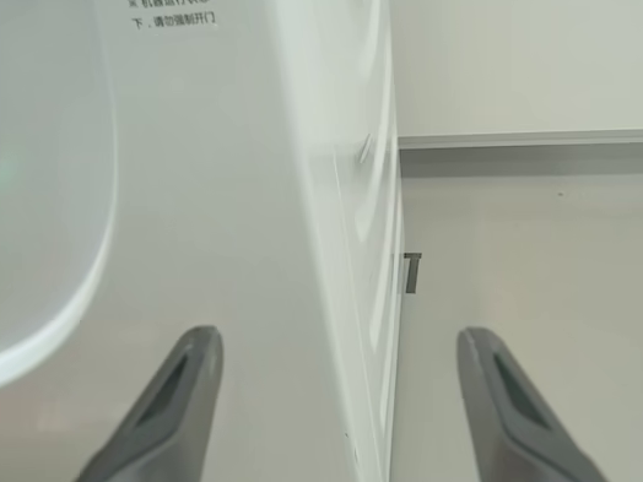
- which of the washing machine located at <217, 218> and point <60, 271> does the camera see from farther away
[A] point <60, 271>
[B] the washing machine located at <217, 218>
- [A]
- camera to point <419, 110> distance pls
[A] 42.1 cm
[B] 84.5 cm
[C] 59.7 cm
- [B]
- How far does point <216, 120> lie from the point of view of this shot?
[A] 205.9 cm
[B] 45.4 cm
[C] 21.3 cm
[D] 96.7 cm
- [C]
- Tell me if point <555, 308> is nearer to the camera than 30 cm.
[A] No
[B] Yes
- [A]
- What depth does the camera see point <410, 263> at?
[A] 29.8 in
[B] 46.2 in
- [A]
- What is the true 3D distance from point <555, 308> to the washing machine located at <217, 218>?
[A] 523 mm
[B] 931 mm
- [A]
